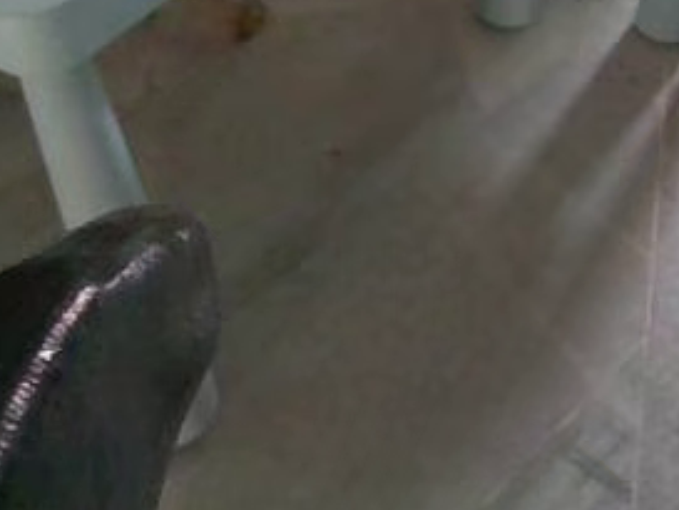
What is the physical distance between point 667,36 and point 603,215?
0.299 meters

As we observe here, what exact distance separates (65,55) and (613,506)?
0.579m

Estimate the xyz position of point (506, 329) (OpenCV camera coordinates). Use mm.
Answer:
(164, 74, 983)

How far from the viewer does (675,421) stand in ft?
2.983

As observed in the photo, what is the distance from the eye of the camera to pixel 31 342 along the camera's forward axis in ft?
0.235

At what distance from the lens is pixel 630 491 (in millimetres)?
875

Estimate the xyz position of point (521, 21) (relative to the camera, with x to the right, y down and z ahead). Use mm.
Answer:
(228, -294, 1242)

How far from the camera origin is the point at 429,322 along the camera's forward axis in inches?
39.23

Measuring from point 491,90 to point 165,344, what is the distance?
3.739 feet

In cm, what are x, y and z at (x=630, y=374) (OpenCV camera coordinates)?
(27.6, 11.4, 94.1)

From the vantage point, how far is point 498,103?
3.877 ft

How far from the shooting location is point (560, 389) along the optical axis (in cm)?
93.9

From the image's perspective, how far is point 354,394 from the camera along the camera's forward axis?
37.61 inches

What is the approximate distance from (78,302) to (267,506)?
2.794ft

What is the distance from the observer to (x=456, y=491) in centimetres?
89.1

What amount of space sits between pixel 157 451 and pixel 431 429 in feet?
2.796

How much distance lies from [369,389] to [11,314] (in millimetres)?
891

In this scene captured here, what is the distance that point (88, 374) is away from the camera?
74 millimetres
